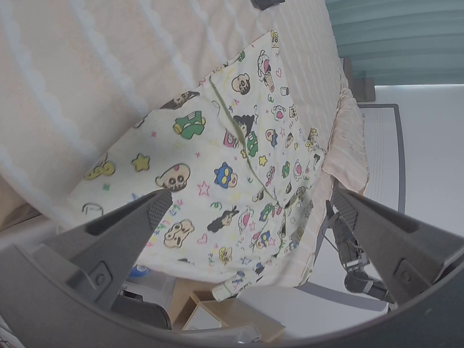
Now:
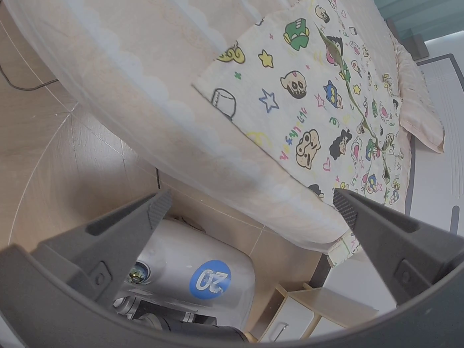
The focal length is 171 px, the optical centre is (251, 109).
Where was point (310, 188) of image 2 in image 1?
[180, 260]
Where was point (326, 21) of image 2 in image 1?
[244, 92]
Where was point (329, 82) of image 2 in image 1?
[224, 164]
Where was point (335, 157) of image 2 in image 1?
[215, 230]
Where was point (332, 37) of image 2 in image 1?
[240, 117]
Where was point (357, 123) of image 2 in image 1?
[252, 195]
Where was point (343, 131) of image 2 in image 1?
[226, 211]
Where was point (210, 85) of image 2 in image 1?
[79, 202]
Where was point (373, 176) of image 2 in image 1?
[267, 232]
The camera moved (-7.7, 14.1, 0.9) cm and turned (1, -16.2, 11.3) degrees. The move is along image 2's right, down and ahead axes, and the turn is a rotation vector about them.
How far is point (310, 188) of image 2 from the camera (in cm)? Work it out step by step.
Same point in image 1: (180, 260)
Lens distortion: too large to triangulate
Estimated depth ≈ 19.1 cm
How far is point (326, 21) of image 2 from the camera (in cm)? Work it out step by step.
Same point in image 1: (244, 92)
Lens distortion: too large to triangulate
Estimated depth ≈ 29.0 cm
